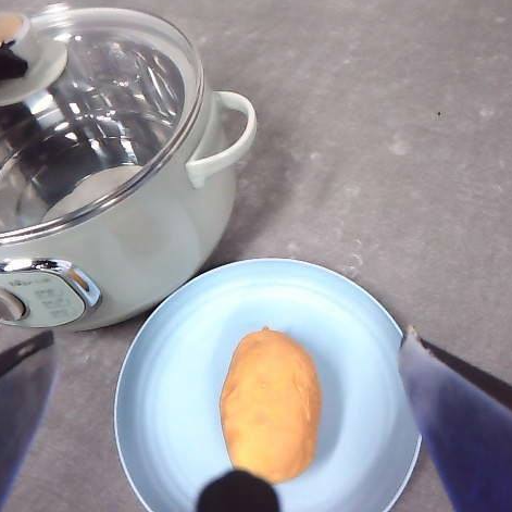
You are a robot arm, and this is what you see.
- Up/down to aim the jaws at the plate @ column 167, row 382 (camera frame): down
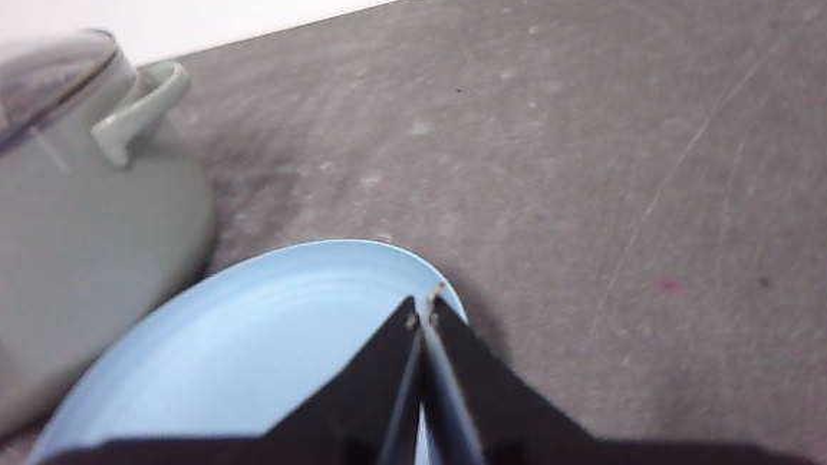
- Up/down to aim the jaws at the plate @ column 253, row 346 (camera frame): down
